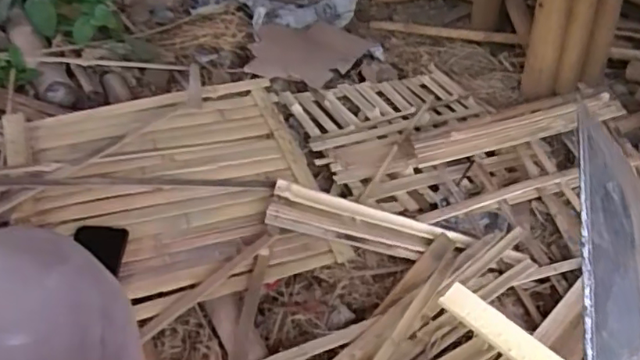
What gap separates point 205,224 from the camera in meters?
1.044

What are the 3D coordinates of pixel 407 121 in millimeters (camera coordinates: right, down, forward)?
(219, -146, 1420)

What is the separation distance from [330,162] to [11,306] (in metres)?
0.940

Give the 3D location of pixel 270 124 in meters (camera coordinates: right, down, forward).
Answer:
(-0.101, -0.118, 1.248)

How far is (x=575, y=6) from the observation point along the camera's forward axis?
57.78 inches

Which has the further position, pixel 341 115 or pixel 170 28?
pixel 170 28

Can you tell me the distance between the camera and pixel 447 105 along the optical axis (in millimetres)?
1497

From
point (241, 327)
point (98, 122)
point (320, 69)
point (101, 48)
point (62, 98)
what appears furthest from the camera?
point (320, 69)

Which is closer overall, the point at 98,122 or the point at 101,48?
the point at 98,122

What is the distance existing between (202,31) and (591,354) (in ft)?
5.500

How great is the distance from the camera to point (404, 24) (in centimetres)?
195.2

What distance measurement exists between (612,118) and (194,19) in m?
1.212

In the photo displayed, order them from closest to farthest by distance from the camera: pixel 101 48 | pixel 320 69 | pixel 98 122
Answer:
pixel 98 122, pixel 101 48, pixel 320 69

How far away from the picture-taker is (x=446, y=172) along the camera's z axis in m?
1.246

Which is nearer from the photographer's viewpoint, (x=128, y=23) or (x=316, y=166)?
(x=316, y=166)

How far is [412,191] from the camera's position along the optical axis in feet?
3.899

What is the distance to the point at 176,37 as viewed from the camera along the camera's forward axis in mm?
1715

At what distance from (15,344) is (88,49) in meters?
1.265

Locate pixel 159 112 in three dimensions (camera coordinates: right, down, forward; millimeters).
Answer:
(-314, -137, 1200)

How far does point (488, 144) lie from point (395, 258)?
1.150ft

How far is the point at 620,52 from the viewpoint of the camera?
63.82 inches

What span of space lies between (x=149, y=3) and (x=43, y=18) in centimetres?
37.6

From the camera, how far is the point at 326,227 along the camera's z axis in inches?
40.96
